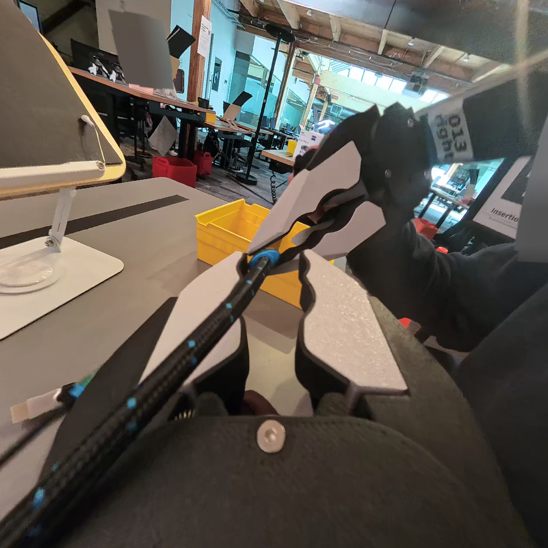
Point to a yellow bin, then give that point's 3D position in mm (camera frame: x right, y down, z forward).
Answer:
(223, 231), at (-100, -84, 461)

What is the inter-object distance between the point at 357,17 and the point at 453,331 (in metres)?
4.618

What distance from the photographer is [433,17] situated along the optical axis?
2.933 metres

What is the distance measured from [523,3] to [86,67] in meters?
4.276

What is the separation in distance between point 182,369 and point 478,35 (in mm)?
4809

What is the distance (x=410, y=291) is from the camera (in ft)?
1.172

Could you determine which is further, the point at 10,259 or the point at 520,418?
the point at 10,259

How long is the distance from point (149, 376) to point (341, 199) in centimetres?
18.1

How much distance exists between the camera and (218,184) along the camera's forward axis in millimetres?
3414

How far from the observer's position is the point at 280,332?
1.388ft

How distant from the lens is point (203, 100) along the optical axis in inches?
103.95

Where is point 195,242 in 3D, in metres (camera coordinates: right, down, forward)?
(-0.197, -0.078, 0.586)

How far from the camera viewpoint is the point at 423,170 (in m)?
0.182

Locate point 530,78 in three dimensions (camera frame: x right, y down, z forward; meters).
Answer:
(0.117, -0.089, 0.108)

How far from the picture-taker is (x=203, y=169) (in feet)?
11.343

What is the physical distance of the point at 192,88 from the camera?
153.11 inches

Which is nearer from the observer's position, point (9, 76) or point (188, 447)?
point (188, 447)

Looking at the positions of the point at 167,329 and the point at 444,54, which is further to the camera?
the point at 444,54

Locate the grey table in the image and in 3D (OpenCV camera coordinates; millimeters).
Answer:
(138,234), at (-315, -91, 543)

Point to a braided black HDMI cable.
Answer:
[186, 350]
